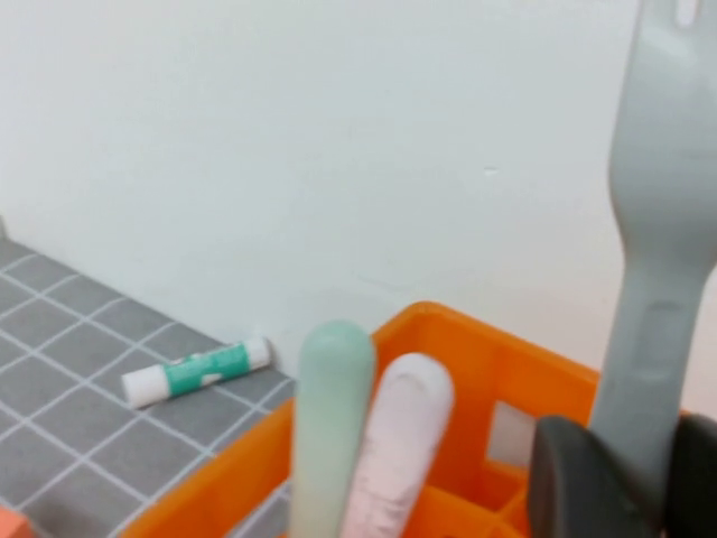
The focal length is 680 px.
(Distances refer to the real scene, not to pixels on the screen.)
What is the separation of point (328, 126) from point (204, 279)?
147 millimetres

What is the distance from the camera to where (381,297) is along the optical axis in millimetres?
332

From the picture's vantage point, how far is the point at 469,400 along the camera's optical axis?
268 mm

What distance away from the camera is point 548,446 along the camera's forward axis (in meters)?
0.10

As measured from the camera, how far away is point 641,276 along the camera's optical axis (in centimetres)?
10.9

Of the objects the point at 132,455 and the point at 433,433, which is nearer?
the point at 433,433

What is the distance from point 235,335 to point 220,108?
0.14m

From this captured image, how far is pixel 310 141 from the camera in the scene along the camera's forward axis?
311mm

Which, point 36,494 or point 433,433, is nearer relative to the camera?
point 433,433

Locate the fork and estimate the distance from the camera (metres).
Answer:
[662, 224], 0.105 metres

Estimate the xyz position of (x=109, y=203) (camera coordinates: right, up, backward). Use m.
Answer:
(-0.153, 0.050, -0.424)

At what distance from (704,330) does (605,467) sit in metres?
0.18

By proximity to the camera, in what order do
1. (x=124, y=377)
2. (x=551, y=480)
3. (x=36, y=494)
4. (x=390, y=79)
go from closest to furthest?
(x=551, y=480) < (x=390, y=79) < (x=36, y=494) < (x=124, y=377)

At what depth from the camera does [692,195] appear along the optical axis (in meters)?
0.10

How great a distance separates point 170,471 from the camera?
0.34m

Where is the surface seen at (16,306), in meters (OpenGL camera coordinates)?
(-0.222, -0.015, -0.447)

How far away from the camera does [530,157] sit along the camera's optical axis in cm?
25.6

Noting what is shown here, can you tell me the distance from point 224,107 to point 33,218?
23.1cm
